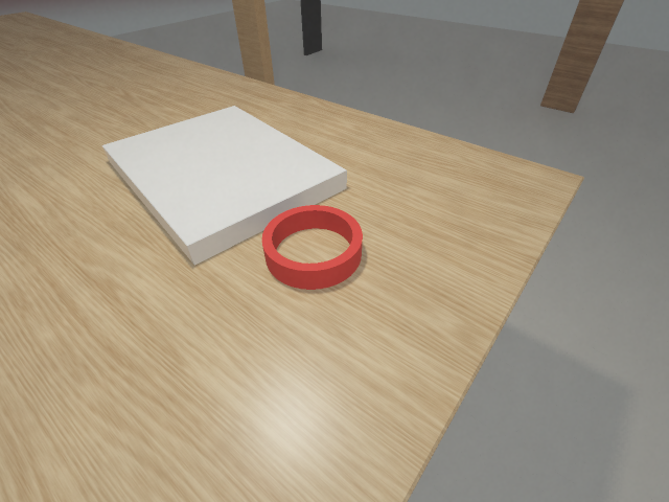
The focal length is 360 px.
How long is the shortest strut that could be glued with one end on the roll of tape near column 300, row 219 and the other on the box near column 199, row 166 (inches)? around 0.6 inches
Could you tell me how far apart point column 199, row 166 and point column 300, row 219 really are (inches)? around 6.0 inches
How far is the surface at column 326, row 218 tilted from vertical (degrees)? around 1°
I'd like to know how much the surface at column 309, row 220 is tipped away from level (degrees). around 90°
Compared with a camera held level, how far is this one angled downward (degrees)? around 43°
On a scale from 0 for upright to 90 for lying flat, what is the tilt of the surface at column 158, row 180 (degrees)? around 90°
